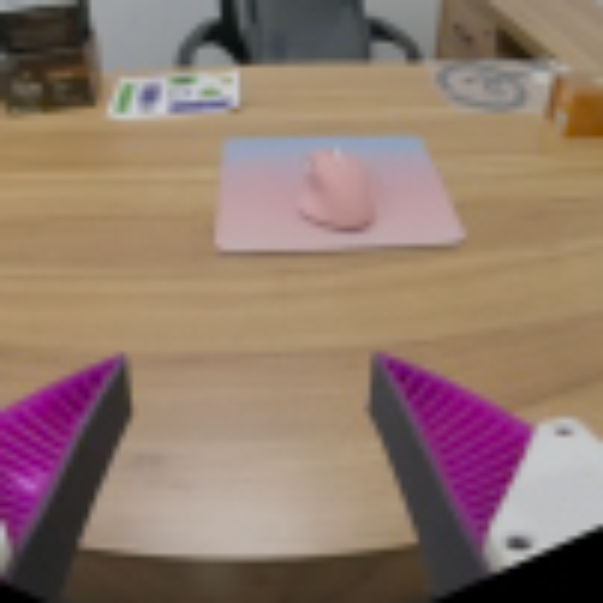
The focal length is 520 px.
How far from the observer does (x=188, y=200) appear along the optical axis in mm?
569

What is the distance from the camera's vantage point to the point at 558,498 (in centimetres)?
8.3

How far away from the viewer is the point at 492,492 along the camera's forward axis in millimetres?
93

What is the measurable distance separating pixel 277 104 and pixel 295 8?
2.267 ft

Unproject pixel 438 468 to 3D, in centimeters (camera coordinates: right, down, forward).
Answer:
(2.9, 3.6, 10.3)

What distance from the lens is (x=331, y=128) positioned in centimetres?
67.8

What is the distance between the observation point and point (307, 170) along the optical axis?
1.986 ft

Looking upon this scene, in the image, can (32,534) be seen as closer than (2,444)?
Yes

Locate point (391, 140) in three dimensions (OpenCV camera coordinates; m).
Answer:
(0.120, -0.205, 0.654)

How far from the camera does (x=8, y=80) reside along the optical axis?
0.645 meters

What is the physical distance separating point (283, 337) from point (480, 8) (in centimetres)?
117.5

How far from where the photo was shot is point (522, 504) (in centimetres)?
8.5

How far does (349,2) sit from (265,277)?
1.088 meters

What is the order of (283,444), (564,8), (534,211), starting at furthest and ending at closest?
(564,8) → (534,211) → (283,444)

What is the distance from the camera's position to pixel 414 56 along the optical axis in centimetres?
124.4

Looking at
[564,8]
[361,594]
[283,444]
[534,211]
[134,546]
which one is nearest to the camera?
[134,546]

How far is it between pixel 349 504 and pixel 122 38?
1930 mm

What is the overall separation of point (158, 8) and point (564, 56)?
4.825 feet

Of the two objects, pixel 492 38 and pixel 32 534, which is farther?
pixel 492 38

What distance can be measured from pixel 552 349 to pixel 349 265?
0.706 ft

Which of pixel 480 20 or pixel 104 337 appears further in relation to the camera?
pixel 480 20

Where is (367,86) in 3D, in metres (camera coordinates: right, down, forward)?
(0.109, -0.329, 0.764)

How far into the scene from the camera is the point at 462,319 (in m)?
0.466
